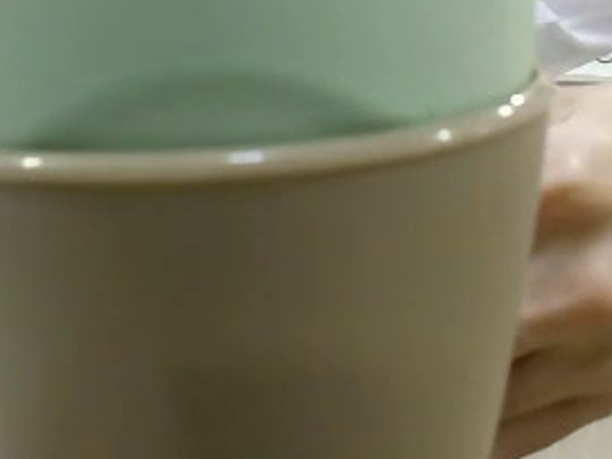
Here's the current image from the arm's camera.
Range to the surface at [511, 5] (centimeters)? Reply in plain English.
Answer: The camera is 6.4cm from the surface at [511, 5].
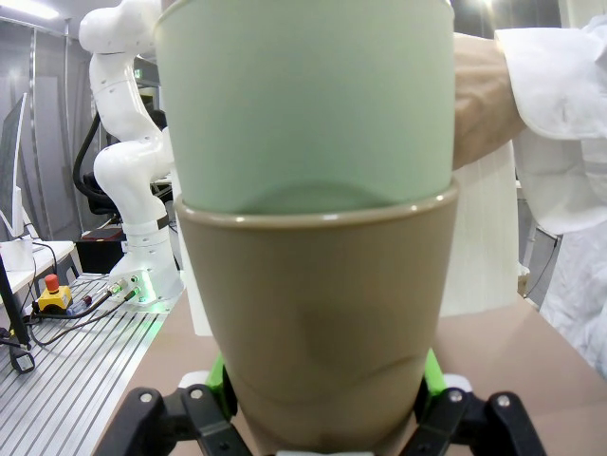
Range to the surface at [44, 276] (centimeters)? Reply in plain English.
Answer: The camera is 83.8cm from the surface at [44, 276].
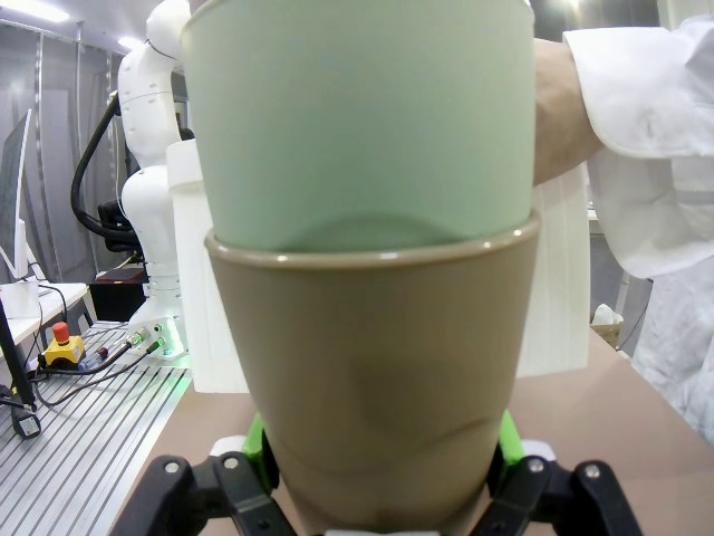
Range to the surface at [154, 365] (centimeters)? Reply in plain English.
Answer: The camera is 76.5cm from the surface at [154, 365].
